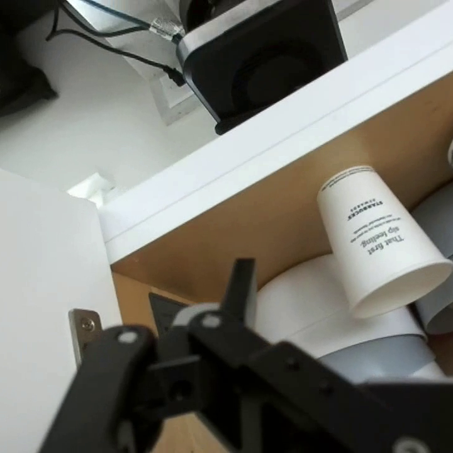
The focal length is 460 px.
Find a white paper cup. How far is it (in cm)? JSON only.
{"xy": [384, 245], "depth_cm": 31.9}
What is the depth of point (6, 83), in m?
0.941
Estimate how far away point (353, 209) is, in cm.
34.1
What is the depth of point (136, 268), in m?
0.356
